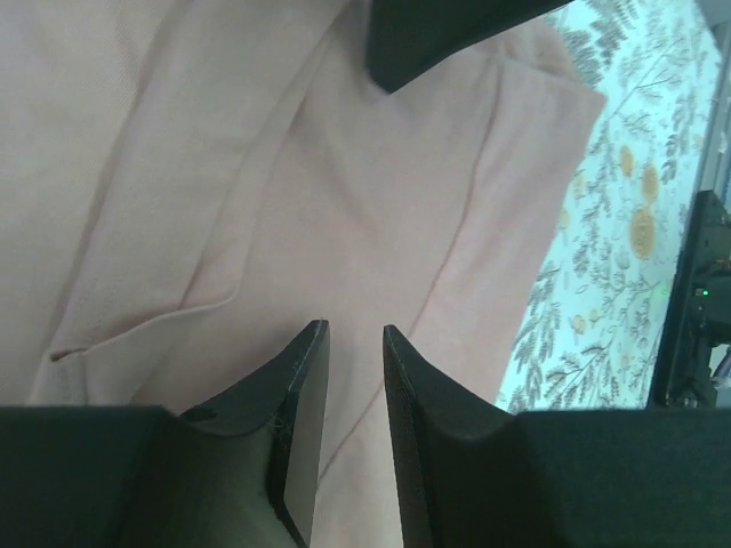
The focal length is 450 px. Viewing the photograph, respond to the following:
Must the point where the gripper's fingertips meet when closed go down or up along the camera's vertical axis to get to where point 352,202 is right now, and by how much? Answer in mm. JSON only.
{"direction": "up", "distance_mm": 49}

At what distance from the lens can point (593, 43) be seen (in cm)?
29.3

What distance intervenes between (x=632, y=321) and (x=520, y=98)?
0.187 m

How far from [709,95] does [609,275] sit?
0.803 ft

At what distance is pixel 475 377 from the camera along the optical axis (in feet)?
0.750

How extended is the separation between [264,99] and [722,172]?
1.518ft

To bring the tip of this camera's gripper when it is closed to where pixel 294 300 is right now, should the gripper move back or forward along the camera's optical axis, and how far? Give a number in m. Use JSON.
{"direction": "forward", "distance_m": 0.022}

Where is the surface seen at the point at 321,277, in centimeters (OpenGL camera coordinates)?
(-1.4, 0.0, -17.8)

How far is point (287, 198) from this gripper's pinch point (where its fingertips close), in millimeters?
58

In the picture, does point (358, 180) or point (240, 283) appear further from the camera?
point (358, 180)

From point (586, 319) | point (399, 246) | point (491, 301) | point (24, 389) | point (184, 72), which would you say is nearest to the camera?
point (24, 389)

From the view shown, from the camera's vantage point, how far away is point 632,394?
12.69 inches

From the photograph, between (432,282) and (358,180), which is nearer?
(358,180)

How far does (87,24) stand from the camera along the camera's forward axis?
0.436 ft

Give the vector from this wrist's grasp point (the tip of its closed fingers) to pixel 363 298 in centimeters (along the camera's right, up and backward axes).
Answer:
(0.4, 0.9, -4.0)

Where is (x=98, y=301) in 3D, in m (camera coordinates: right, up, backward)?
(-0.077, -0.007, -0.133)

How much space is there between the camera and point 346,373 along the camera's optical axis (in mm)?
184

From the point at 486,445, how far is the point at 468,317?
7.60 inches

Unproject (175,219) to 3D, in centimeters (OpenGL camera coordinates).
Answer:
(-6.0, 1.9, -14.7)

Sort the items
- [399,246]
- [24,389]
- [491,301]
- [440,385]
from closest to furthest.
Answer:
[440,385] < [24,389] < [399,246] < [491,301]

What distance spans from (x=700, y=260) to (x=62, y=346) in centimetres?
45.2

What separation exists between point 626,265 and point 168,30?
31.6 cm

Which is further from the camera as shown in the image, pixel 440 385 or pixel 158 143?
pixel 158 143

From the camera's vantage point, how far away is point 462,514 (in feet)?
0.154

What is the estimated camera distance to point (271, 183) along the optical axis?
0.166 meters

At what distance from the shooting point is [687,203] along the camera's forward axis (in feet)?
1.240

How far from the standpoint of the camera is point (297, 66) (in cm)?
17.2
